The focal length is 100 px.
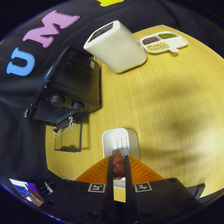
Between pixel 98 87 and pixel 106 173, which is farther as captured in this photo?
pixel 98 87

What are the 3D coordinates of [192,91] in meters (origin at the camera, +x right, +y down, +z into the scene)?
(0.169, -0.053, 0.163)

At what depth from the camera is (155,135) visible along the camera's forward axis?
19.9cm

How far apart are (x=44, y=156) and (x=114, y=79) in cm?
105.8

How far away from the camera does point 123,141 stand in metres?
0.228

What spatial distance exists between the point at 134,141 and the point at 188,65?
25.1cm

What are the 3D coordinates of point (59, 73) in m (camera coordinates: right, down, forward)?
(-0.138, -0.117, 0.226)

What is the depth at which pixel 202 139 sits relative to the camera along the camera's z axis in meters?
0.130

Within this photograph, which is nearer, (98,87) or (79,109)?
(79,109)

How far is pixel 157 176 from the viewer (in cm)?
7.4

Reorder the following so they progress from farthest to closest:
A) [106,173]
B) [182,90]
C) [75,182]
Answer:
[182,90] → [106,173] → [75,182]

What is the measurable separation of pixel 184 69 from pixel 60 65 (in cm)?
32.5

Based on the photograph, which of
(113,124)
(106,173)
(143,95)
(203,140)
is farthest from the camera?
(113,124)

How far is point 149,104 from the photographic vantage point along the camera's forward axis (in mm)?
224

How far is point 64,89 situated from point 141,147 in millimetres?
242

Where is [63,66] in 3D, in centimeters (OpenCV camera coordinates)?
(-13.9, -15.1, 24.2)

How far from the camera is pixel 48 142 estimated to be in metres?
0.621

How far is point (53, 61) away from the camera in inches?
23.27

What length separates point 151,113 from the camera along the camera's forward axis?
216 millimetres

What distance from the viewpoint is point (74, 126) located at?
393 millimetres

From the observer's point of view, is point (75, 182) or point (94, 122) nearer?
point (75, 182)

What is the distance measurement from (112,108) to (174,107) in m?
0.165

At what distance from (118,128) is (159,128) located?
3.48 inches
